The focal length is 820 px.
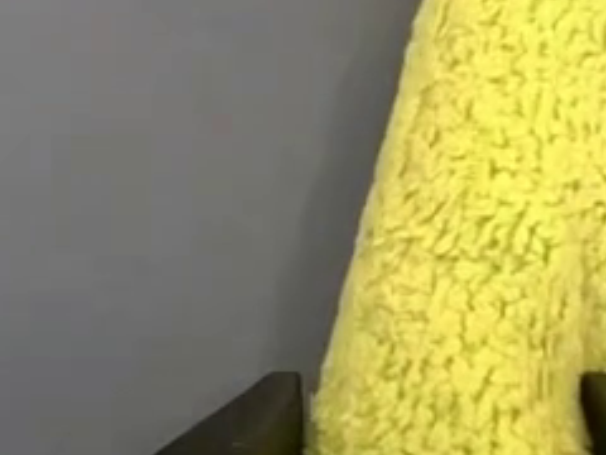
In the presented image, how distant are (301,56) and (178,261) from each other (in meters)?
0.047

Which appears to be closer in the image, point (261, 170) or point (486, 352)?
point (486, 352)

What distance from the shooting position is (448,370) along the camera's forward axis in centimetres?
10.4

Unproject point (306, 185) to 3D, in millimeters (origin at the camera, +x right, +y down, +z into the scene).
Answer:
(1, -7, 149)

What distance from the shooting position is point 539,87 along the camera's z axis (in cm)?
11.6

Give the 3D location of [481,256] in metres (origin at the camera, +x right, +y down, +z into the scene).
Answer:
(0.024, 0.004, 0.109)

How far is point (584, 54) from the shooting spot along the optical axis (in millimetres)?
116

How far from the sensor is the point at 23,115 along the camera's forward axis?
0.148 metres

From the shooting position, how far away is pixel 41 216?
14.1 cm

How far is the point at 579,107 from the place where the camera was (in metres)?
0.115

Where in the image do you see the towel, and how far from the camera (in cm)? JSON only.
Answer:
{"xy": [556, 238], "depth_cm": 11.1}

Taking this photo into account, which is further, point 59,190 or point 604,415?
point 59,190

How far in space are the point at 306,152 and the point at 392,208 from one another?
4.0 centimetres

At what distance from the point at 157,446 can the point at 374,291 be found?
0.044 m

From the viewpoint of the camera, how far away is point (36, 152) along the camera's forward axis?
0.477 feet

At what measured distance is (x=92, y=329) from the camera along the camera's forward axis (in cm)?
13.4

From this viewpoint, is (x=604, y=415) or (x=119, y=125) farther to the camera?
(x=119, y=125)

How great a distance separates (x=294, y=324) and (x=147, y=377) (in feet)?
0.083
